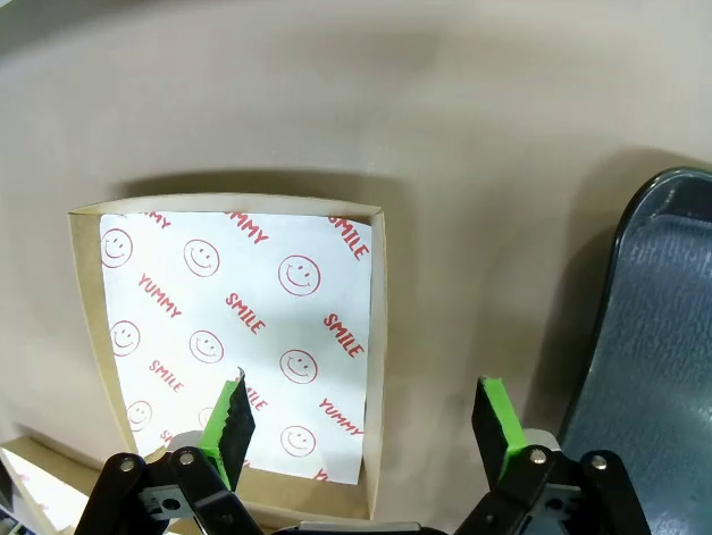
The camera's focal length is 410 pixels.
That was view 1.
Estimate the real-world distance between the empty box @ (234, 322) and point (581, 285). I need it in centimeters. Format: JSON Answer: {"answer_cm": 14.5}
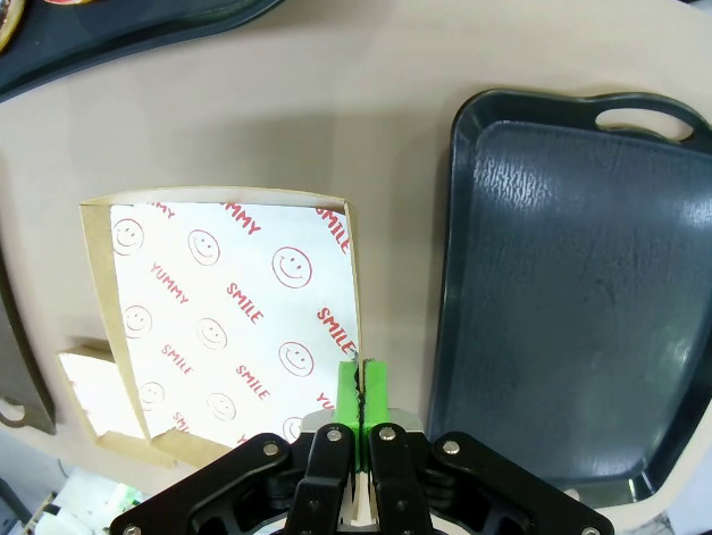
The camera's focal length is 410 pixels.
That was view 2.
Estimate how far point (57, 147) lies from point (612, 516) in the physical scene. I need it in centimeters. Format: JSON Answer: {"answer_cm": 73.7}
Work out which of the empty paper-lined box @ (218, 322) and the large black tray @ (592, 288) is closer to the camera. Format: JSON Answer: {"answer": "empty paper-lined box"}
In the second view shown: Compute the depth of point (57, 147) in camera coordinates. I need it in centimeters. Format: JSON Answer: {"answer_cm": 29.9}
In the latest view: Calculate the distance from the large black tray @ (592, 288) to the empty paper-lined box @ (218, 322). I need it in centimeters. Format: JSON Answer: {"answer_cm": 26.4}
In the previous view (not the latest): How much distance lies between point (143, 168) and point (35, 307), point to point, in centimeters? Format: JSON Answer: {"answer_cm": 13.2}
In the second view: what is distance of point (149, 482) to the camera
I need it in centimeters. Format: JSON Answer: {"answer_cm": 46.0}
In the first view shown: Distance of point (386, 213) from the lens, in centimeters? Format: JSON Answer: {"answer_cm": 14.9}
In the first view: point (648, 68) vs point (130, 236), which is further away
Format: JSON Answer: {"answer": "point (130, 236)"}
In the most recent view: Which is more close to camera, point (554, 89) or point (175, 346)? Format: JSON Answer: {"answer": "point (175, 346)"}
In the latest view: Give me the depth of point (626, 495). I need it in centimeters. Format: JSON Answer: {"answer_cm": 34.1}
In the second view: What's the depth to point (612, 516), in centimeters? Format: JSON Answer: {"answer_cm": 37.8}
